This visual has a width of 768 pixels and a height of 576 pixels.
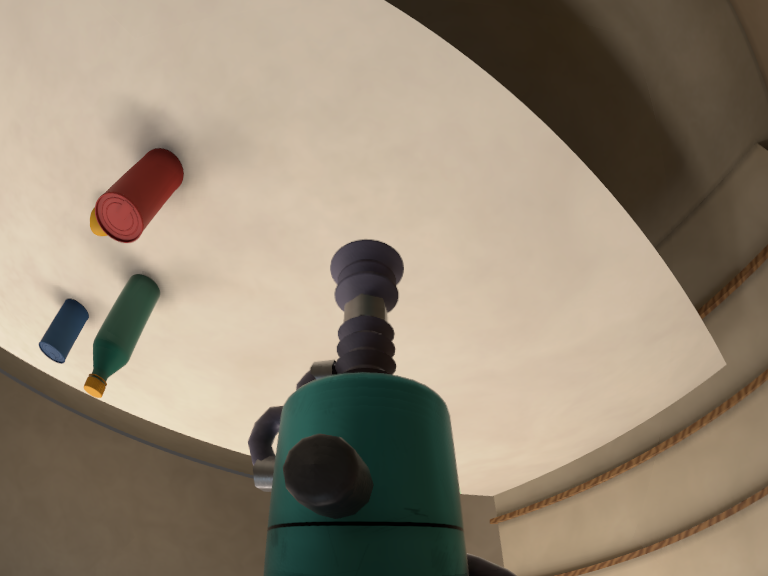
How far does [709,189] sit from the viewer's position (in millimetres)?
1392

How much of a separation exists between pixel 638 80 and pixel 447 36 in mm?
817

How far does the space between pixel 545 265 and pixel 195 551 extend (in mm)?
4460

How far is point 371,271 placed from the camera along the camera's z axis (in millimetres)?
113

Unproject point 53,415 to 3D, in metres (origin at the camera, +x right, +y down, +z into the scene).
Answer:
(-3.791, 1.463, 2.841)

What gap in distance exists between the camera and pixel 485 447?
1.058 metres

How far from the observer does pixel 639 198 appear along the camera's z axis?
146.2cm

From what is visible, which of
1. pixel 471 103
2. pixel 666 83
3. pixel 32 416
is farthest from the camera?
pixel 32 416

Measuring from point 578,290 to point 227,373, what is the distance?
2.372 feet

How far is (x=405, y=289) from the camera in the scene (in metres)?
0.580

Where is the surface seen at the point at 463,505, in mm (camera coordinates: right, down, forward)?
(695, 1902, 2790)

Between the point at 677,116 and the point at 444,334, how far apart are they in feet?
5.107

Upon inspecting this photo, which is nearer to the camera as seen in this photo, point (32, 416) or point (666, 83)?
point (666, 83)

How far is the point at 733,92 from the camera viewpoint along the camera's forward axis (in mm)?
1011

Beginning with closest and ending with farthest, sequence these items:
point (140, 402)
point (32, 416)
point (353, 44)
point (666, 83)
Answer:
1. point (353, 44)
2. point (140, 402)
3. point (666, 83)
4. point (32, 416)

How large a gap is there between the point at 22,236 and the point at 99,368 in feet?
1.168

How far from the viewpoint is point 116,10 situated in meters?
0.261

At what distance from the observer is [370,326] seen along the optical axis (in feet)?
0.322

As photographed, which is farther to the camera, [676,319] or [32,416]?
[32,416]

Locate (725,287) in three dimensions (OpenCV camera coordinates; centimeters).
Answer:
(157.8, -0.2, 118.7)

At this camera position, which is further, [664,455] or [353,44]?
[664,455]

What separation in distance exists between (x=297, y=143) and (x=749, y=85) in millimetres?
2142

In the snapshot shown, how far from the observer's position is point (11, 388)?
2.606m
